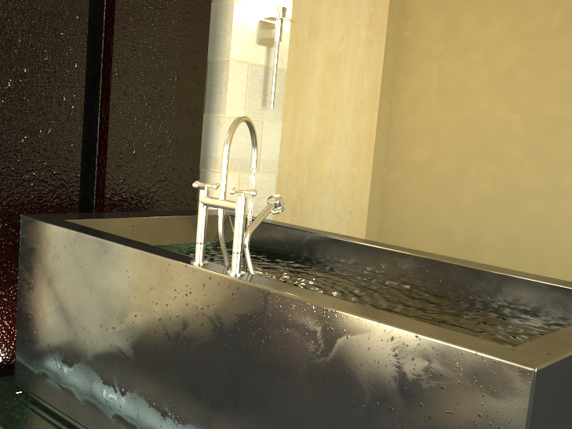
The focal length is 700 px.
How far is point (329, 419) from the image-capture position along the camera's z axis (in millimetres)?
1735

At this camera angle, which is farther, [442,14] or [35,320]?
[442,14]

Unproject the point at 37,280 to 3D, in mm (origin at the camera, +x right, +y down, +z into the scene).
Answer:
(-971, 258, 2718)

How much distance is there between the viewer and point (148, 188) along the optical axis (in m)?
3.57

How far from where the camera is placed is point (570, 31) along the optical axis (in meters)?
4.61

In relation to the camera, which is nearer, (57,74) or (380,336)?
(380,336)

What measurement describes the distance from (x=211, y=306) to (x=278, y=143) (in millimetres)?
2297

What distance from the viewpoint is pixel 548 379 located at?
143 centimetres

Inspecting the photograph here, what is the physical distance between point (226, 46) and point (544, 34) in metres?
2.29

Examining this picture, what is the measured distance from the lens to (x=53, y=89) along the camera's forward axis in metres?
3.12

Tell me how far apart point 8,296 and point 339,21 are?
9.88 feet

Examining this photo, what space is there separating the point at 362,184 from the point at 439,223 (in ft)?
2.15

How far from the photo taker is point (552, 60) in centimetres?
470

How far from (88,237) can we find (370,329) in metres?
1.23

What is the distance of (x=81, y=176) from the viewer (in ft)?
11.8

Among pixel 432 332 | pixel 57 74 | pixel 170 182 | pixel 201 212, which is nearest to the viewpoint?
pixel 432 332

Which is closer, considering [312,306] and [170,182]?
[312,306]

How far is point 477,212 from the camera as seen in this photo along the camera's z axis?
16.7 feet

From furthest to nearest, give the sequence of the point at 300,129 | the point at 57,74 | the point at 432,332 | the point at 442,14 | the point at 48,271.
the point at 442,14 > the point at 300,129 > the point at 57,74 > the point at 48,271 > the point at 432,332

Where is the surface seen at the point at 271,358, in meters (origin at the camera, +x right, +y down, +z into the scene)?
(-0.04, 0.39, 1.87)

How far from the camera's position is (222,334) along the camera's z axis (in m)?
2.00

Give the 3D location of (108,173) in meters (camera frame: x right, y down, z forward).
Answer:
(-0.86, -0.20, 3.38)

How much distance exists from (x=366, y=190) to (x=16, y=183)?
9.99ft
